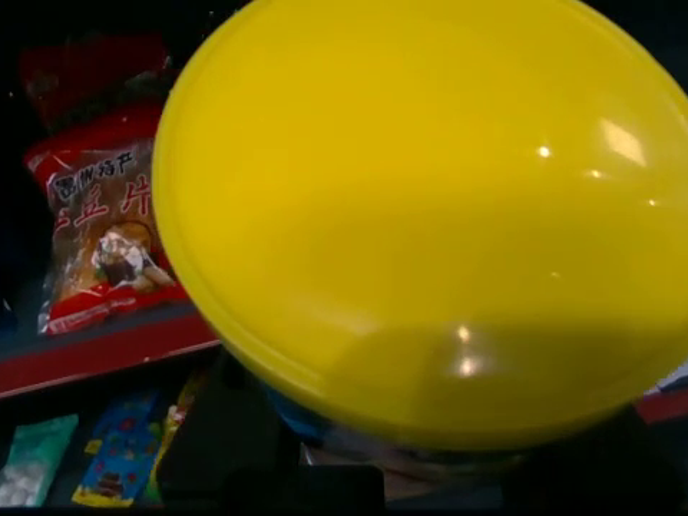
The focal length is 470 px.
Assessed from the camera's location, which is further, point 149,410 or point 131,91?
point 149,410

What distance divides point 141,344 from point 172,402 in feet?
1.51

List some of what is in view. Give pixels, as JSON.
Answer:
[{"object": "yellow-lidded can", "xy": [443, 215]}]

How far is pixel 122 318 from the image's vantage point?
515 millimetres

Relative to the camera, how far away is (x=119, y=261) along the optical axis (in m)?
0.51

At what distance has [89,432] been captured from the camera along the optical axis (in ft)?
3.05

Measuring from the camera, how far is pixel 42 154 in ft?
1.91

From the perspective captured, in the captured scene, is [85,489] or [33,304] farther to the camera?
[85,489]

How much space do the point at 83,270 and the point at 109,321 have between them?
0.212ft

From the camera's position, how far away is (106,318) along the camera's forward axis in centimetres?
52.0

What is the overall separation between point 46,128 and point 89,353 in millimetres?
320

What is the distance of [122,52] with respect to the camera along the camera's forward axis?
24.03 inches

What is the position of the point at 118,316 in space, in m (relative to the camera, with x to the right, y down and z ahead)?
(-0.248, 0.064, 0.517)

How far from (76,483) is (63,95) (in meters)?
0.69

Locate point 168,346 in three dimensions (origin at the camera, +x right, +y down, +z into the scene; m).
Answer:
(-0.186, 0.094, 0.498)

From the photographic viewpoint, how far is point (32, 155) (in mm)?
590

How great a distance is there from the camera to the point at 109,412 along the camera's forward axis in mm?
913
